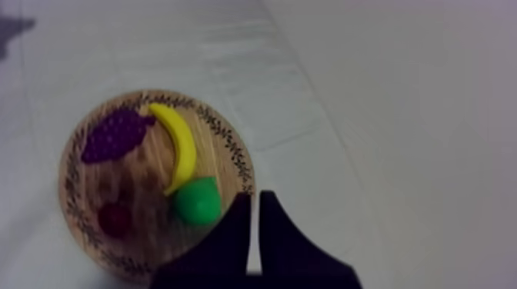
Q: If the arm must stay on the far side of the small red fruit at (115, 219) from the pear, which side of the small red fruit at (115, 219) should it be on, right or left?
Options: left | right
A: left
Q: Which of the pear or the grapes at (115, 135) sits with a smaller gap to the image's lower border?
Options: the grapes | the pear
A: the pear
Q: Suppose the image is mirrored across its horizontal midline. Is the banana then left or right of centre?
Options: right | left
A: left
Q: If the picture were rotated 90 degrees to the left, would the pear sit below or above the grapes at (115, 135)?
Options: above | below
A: above
